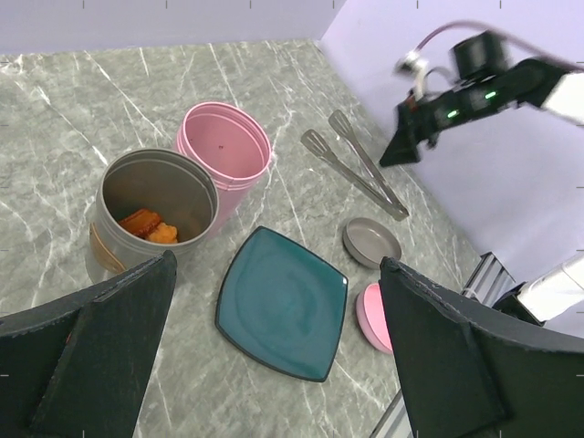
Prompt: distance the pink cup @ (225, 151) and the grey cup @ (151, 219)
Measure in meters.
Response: roughly 0.135 m

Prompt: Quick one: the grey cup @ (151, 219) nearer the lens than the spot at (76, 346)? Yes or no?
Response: no

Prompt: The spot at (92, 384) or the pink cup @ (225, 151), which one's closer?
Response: the spot at (92, 384)

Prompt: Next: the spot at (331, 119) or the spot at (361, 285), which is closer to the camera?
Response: the spot at (361, 285)

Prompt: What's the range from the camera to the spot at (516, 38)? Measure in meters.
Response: roughly 0.694 m

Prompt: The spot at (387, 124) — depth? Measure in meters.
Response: roughly 0.933 m

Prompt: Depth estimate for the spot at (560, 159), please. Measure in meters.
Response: roughly 0.721 m

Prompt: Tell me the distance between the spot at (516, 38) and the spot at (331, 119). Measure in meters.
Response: roughly 0.391 m

